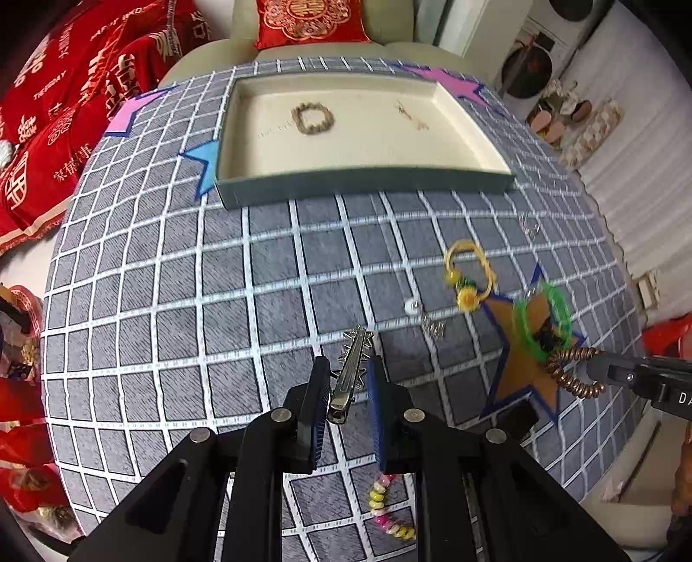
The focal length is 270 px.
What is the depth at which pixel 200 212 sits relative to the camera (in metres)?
0.192

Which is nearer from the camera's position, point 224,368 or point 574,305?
point 224,368

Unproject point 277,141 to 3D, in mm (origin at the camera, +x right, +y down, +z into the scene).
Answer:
(-72, -153, 227)

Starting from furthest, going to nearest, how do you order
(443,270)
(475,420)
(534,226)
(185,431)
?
(534,226) > (443,270) > (475,420) > (185,431)

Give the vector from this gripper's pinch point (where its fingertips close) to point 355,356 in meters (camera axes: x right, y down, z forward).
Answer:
(0.003, -0.005, -0.001)

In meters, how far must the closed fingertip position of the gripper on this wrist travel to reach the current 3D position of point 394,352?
0.054

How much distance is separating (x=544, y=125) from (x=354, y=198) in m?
2.264

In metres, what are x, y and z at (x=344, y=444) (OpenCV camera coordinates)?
(-0.003, 0.093, 0.149)

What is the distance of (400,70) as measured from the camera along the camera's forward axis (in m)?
0.348

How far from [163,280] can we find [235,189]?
0.292ft

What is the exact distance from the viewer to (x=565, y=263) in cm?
23.4

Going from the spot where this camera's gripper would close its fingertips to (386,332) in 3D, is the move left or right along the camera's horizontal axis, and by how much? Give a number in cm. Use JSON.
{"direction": "right", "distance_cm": 2.6}

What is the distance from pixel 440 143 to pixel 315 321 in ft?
0.820

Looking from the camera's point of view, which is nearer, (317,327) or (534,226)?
(317,327)

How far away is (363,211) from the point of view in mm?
211

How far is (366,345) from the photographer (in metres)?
0.139

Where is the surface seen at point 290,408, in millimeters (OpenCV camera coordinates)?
(-19, 37, 80)

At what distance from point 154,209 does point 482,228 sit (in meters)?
0.308

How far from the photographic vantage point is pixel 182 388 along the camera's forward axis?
146 millimetres

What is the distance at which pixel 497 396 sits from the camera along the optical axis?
6.77 inches

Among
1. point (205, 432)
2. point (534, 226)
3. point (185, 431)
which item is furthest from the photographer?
point (534, 226)

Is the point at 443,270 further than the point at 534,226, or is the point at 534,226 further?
the point at 534,226

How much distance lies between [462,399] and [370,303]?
9.6 centimetres

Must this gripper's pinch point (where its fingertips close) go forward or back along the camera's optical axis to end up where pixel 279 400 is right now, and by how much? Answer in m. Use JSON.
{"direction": "forward", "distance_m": 0.023}

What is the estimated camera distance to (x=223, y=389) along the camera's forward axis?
0.151 meters

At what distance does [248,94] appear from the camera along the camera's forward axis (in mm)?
254

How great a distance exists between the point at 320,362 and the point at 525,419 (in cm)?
17.8
